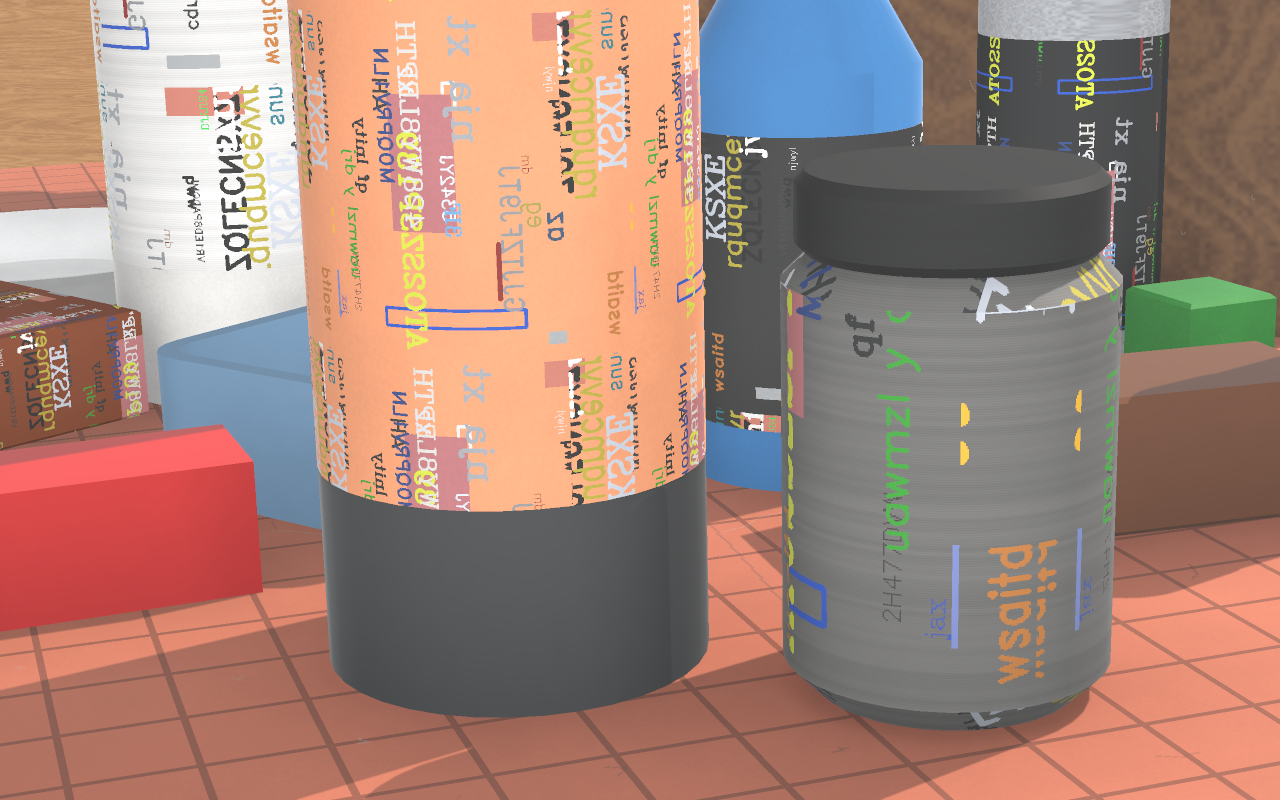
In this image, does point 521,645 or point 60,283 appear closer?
point 521,645

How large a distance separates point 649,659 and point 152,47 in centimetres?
27.4

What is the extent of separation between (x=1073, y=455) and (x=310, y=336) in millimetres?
144

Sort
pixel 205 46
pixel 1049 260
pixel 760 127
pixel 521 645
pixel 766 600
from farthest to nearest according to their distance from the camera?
pixel 205 46, pixel 760 127, pixel 766 600, pixel 521 645, pixel 1049 260

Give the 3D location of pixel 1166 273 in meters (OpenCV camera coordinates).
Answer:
(0.165, -0.040, 0.689)

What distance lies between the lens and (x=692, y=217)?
407 millimetres

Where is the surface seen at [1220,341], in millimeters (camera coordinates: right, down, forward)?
(159, -16, 599)

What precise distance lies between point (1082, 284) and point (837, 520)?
2.33 inches

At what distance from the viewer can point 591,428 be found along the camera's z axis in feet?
1.29

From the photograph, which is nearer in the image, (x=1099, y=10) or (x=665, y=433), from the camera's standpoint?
(x=665, y=433)

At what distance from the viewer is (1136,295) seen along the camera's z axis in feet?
2.01

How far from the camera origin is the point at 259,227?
0.61 meters

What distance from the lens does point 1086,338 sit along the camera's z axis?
1.238ft

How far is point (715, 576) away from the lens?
477 millimetres

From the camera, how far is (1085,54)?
604mm

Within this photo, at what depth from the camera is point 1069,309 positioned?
0.37m

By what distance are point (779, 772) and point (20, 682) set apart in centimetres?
15.3
